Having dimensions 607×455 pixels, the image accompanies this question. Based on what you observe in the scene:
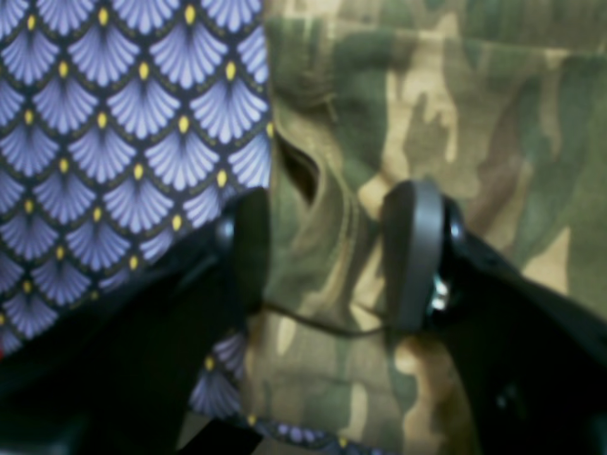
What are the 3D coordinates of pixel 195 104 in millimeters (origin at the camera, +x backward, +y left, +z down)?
(-136, 41, -47)

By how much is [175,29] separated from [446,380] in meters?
0.16

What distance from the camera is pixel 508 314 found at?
6.5cm

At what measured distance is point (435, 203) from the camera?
8.4 cm

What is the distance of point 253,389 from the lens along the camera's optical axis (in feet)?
0.42

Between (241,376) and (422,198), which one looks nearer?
(422,198)

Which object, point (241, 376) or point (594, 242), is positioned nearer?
point (594, 242)

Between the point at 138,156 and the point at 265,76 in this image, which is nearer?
the point at 265,76

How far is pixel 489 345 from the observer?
7.0 cm

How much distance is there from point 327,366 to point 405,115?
90 millimetres

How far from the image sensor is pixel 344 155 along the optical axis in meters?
0.12

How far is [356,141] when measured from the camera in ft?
0.38

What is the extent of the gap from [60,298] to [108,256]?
3.6 centimetres

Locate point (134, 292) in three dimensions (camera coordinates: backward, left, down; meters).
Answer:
(-0.071, 0.033, 0.013)

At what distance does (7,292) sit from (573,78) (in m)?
0.25

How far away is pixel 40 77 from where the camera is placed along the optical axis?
0.510 feet

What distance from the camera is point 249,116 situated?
0.13 metres
